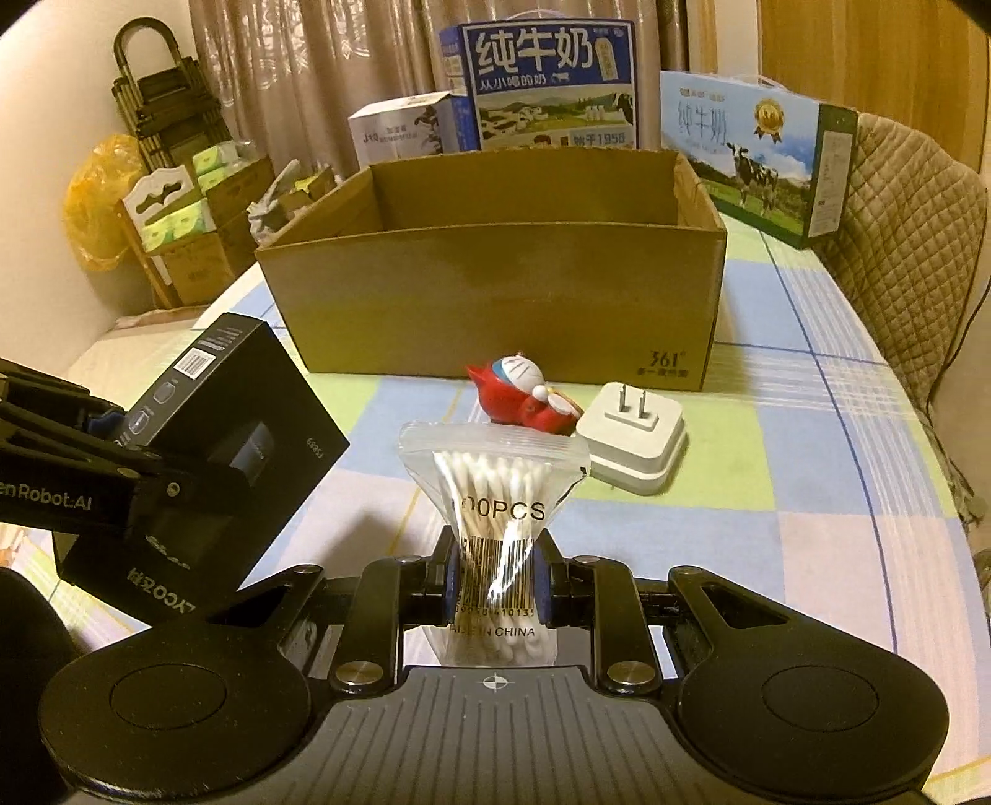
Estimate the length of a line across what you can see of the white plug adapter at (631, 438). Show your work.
Physical size ≈ 6.4 cm
Endpoints: (580, 419), (678, 456)
Size in pixels = √((678 - 580)² + (456 - 419)²) = 105 px
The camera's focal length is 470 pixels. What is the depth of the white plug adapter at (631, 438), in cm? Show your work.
Depth = focal length × physical size / size in pixels = 470 × 6.4 / 105 = 28.6 cm
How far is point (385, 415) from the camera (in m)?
0.342
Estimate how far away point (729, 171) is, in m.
0.504
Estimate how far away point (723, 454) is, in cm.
27.6
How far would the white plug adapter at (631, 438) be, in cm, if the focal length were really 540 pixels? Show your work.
Depth = focal length × physical size / size in pixels = 540 × 6.4 / 105 = 32.9 cm
